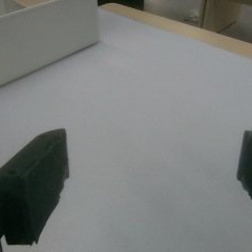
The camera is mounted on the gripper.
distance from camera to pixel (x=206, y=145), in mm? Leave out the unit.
249
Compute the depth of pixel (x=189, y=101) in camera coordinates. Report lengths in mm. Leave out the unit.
301
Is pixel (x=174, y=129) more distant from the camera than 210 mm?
yes
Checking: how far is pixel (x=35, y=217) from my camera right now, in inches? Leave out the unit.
2.7
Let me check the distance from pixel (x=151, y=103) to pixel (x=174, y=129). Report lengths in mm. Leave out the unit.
54
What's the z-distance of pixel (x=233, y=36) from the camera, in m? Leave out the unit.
1.851
